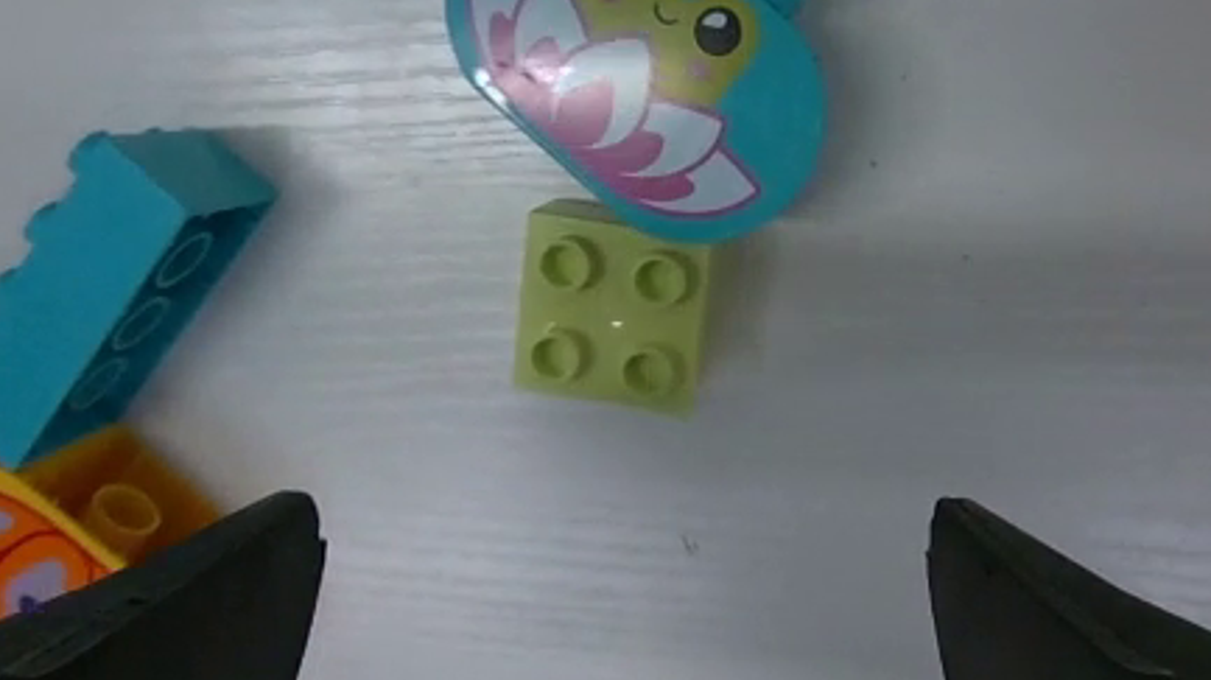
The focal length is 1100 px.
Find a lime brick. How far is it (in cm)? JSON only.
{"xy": [619, 298], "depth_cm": 18.4}
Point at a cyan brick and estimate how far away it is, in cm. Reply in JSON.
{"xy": [102, 289], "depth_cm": 18.5}
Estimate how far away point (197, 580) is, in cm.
11.1
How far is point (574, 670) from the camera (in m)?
0.225
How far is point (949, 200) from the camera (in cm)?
18.9
